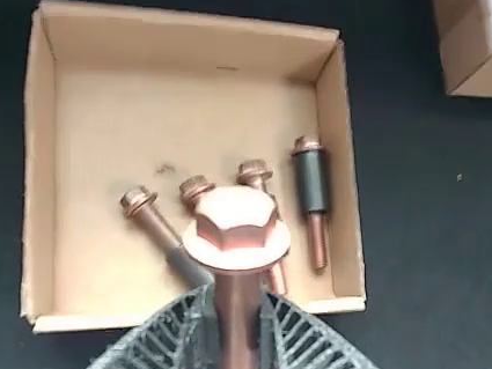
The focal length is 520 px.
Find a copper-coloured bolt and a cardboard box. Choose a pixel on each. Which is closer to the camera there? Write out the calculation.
Copper-coloured bolt: at (237, 237), depth ≈ 11.0 cm
Cardboard box: at (153, 98), depth ≈ 30.5 cm
Compare the depths: 11.0 < 30.5
Answer: copper-coloured bolt
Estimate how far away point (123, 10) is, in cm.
27.5
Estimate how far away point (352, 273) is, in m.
0.279
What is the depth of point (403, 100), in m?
0.350
